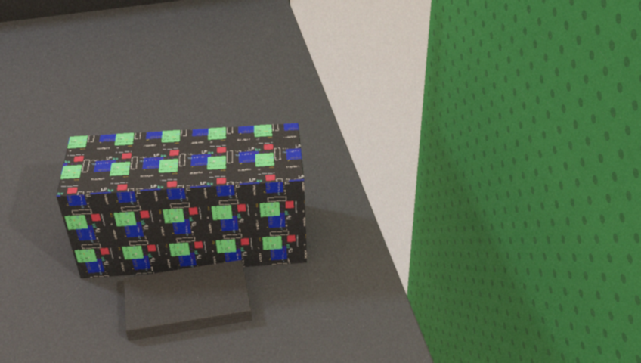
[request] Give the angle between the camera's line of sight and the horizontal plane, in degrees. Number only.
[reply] 41
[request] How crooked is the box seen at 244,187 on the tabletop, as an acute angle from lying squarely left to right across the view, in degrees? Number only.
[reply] 5
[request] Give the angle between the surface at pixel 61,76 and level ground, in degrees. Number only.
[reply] 0
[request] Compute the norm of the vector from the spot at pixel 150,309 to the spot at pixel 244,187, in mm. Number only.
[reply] 163
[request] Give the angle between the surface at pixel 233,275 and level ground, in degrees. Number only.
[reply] 0
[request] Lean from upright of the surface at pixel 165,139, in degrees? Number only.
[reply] 90
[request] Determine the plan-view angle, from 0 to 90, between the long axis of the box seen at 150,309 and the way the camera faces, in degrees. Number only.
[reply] 79
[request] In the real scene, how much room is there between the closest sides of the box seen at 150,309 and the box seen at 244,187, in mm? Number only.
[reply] 4
